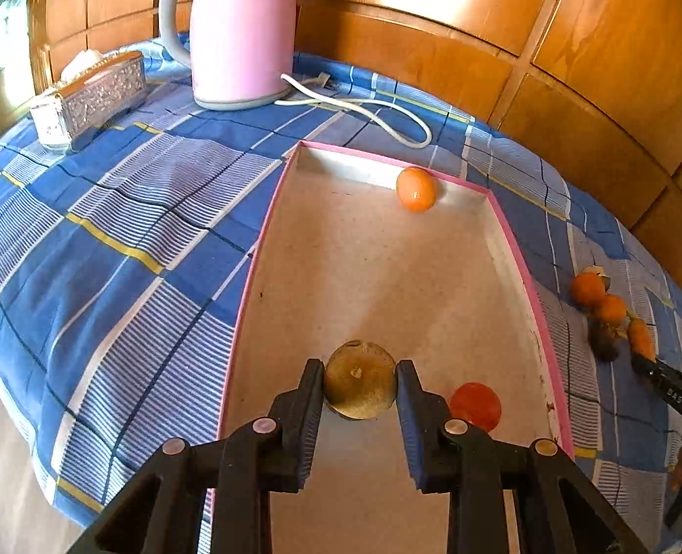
Work out whether pixel (186,259) or pixel (399,106) is the more distant one. Reply in plain English. Between pixel (186,259) and pixel (399,106), the object deeper in the scene is pixel (399,106).
Work out whether pixel (460,435) or pixel (143,411) is the more distant one. Reply in plain English. Between pixel (460,435) and pixel (143,411), the object deeper in the scene is pixel (143,411).
Work out whether pixel (317,529) or pixel (249,182) is the more distant one. Reply in plain English. Between pixel (317,529) and pixel (249,182), the object deeper in the scene is pixel (249,182).
